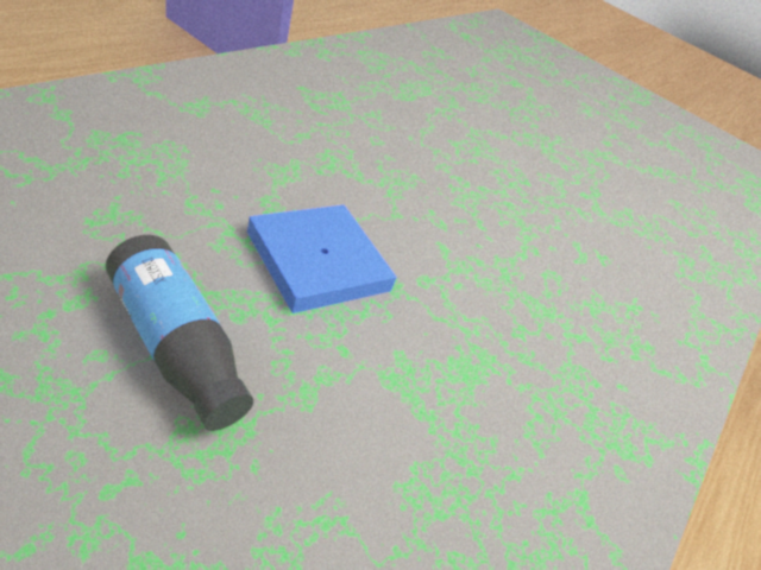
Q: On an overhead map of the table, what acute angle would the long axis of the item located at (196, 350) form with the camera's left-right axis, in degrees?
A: 53 deg
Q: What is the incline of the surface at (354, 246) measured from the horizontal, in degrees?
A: 0 deg
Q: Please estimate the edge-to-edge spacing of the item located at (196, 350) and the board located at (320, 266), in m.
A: 0.062 m
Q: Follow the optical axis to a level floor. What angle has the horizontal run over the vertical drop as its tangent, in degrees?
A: 48 deg
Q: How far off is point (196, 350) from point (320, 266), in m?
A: 0.135 m
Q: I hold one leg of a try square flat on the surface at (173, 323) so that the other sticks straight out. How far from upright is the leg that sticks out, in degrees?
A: 24 deg
